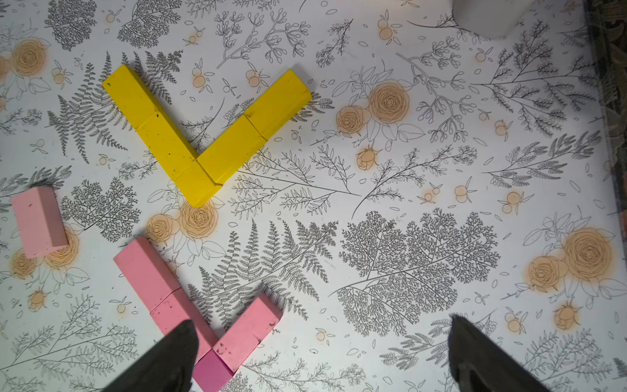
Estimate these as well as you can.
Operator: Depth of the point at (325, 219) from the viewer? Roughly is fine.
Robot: around 10 inches
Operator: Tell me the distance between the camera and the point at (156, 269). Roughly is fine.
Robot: around 10 inches
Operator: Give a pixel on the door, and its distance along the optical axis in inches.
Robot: no door visible
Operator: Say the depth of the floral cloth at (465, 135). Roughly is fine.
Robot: around 9 inches
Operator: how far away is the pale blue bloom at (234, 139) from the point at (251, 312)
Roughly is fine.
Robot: not found
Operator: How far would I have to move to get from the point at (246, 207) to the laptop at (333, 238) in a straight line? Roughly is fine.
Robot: no laptop in this image
